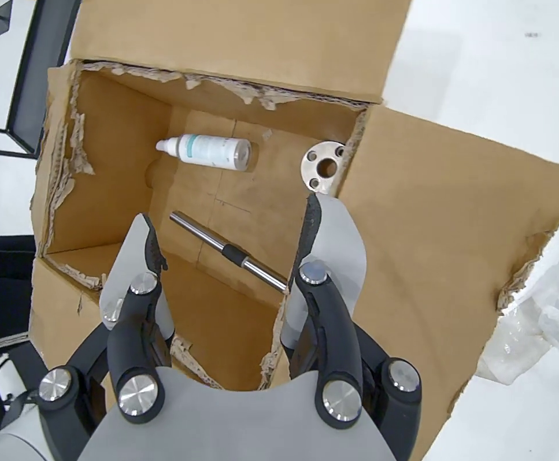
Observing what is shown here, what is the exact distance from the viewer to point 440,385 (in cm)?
18.5

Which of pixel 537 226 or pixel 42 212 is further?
pixel 42 212

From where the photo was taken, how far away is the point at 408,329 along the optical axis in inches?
7.25

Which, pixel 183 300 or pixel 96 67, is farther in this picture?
pixel 183 300

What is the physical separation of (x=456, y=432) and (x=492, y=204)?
278 mm

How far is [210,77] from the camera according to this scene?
196 millimetres

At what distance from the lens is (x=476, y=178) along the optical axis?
0.506 feet

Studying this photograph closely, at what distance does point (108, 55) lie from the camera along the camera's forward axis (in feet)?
0.738

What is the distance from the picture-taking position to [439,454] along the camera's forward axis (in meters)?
0.313

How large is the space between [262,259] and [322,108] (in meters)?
0.224

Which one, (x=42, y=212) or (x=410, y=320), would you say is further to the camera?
(x=42, y=212)

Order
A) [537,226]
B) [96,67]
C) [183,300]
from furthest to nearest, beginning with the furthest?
[183,300]
[96,67]
[537,226]

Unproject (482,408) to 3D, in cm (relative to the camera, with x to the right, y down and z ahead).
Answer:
(20.2, 17.9, 29.5)

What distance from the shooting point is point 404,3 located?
0.141 meters

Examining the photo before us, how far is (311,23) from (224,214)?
26.7cm

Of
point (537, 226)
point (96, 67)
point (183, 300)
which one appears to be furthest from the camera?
point (183, 300)

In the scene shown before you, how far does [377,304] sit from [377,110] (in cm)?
12.0

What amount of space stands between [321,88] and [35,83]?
1.467 metres

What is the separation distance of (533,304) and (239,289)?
0.317 m

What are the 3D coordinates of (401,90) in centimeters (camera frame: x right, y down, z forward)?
(12.5, -14.4, 28.5)

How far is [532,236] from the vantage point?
0.153 meters

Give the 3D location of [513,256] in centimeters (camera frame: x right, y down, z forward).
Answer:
(12.6, 1.5, 15.8)

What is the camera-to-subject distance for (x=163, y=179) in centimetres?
41.0
